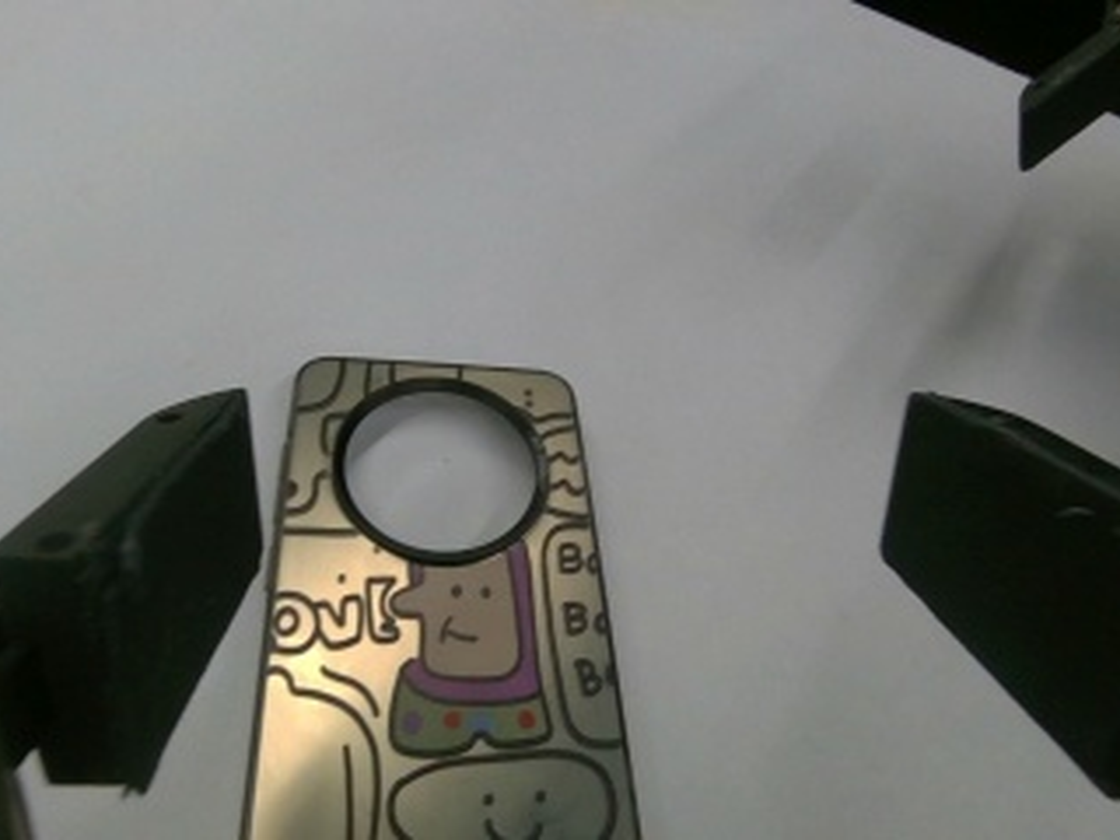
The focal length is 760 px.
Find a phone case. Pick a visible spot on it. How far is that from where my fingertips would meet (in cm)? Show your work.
Where the fingertips would meet: at (561, 433), depth ≈ 11.2 cm
Phone case: at (439, 726), depth ≈ 15.9 cm
Ahead = object depth - fingertip depth = 15.9 - 11.2 = 4.7 cm
Right of the fingertips ≈ -2.1 cm
Down from the fingertips ≈ 6.2 cm
Straight-line distance = sqrt(ahead^2 + right^2 + down^2) = sqrt(4.7^2 + (-2.1)^2 + 6.2^2) = 8.1 cm
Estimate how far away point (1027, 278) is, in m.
0.30
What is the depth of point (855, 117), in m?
0.36
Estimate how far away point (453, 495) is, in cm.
20.7
